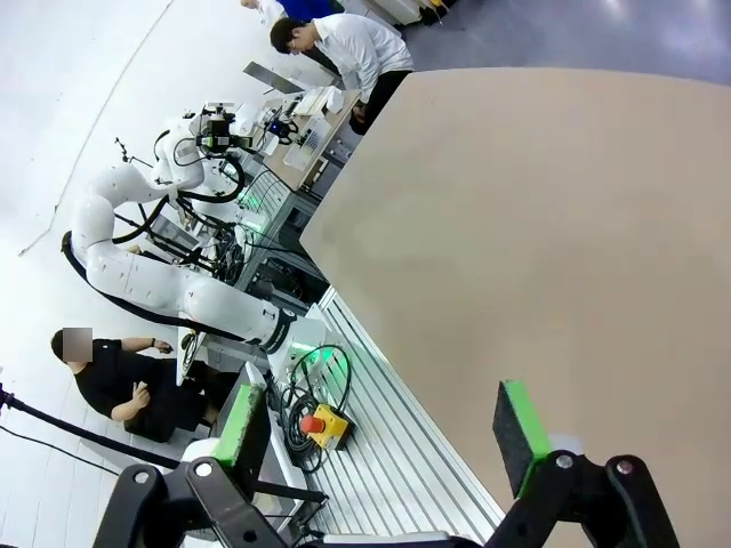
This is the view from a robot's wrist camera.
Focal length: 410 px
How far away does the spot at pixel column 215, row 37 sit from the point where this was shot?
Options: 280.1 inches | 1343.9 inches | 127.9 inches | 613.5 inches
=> 127.9 inches
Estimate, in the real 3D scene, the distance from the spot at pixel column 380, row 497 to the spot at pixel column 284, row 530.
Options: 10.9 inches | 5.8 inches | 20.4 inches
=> 10.9 inches
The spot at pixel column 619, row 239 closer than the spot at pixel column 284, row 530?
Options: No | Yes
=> Yes
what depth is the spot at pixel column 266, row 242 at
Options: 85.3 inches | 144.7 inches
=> 85.3 inches
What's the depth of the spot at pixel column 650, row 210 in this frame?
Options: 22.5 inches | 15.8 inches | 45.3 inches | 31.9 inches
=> 15.8 inches
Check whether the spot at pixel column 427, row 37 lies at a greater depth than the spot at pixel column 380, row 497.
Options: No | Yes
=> Yes
